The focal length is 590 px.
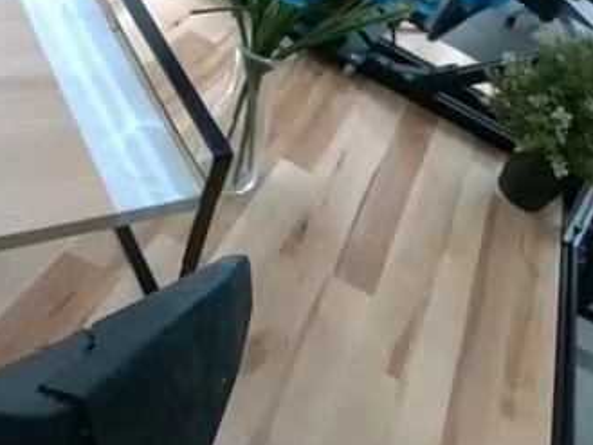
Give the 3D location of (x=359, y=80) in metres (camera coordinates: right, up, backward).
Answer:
(0.078, 0.176, -0.711)

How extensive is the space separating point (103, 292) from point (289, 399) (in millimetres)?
151

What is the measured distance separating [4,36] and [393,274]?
13.51 inches

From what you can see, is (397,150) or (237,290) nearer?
(237,290)

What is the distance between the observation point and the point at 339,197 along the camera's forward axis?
0.572 metres

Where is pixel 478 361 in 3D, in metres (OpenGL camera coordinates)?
(0.158, -0.121, -0.496)

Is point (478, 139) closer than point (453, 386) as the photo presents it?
No

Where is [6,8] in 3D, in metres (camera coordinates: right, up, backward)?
(-0.169, 0.128, -0.371)

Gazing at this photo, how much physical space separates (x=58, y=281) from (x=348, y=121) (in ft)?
1.124

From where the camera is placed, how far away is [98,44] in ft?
1.230

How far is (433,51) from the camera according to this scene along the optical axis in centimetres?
78.5

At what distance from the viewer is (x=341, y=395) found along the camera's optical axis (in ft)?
1.450

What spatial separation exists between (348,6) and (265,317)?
239 millimetres

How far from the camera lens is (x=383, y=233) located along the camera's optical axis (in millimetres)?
558

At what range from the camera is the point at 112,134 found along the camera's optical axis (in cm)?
33.4

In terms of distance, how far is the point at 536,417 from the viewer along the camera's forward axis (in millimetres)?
476

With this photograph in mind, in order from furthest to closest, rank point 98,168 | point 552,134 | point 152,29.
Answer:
point 552,134, point 152,29, point 98,168

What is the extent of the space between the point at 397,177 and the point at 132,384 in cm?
56.4

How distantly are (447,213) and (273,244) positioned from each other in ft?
0.670

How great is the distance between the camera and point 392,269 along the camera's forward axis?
1.749ft

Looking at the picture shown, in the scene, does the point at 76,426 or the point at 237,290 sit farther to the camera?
the point at 237,290

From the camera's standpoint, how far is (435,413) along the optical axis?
0.453m

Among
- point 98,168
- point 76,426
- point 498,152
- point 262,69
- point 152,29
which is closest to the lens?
point 76,426
